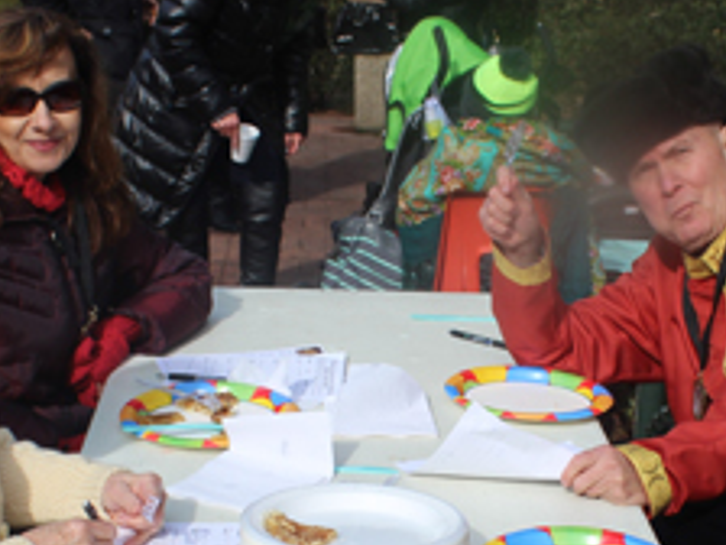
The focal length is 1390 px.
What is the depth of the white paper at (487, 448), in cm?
277.1
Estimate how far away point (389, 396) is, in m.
3.06
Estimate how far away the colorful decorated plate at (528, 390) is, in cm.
319.1
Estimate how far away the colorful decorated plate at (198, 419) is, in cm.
300.1
